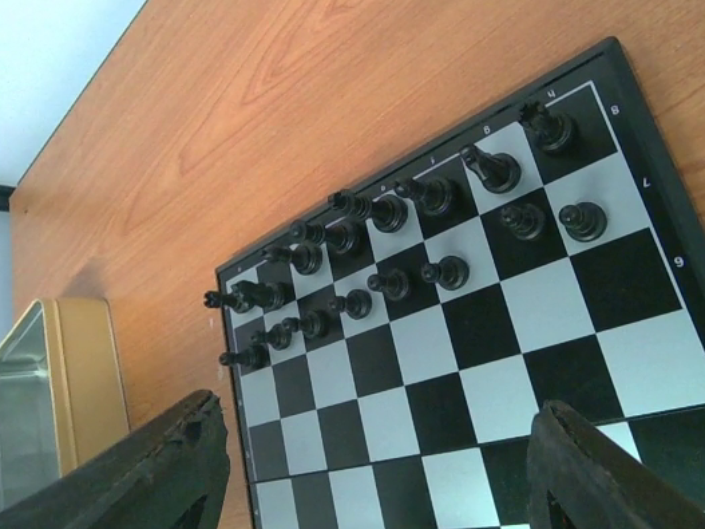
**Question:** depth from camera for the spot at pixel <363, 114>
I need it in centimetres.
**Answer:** 30.9 centimetres or so.

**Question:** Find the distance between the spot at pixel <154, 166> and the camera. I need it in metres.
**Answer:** About 0.477 metres.

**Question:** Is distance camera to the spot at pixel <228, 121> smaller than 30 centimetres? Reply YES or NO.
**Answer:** NO.

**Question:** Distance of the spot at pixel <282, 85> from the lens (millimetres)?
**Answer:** Around 362 millimetres.

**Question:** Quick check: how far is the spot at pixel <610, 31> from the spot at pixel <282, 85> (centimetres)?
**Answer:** It comes to 21.8 centimetres.

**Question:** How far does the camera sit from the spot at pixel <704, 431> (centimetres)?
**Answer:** The spot at pixel <704, 431> sits about 17.2 centimetres away.

